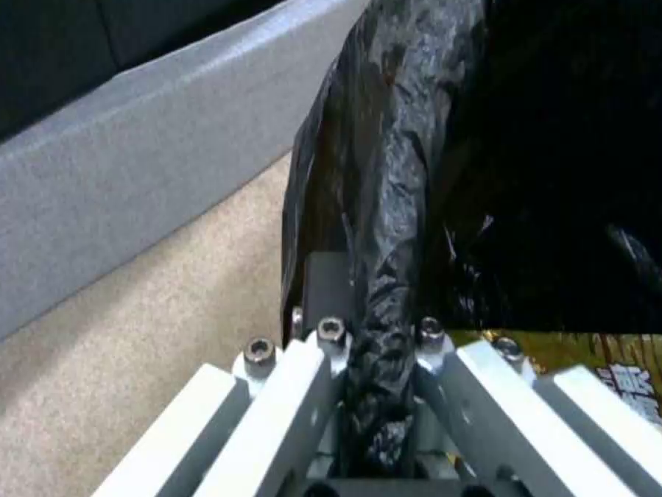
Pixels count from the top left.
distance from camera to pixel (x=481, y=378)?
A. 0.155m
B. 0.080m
B.
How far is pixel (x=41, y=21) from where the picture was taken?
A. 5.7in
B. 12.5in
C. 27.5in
B.
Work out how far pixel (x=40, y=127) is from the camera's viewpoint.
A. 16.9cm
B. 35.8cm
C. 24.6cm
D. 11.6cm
B.
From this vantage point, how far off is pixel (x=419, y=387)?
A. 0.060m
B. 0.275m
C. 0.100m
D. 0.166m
C.
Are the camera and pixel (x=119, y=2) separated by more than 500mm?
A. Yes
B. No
B.
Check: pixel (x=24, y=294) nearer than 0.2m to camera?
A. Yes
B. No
B.
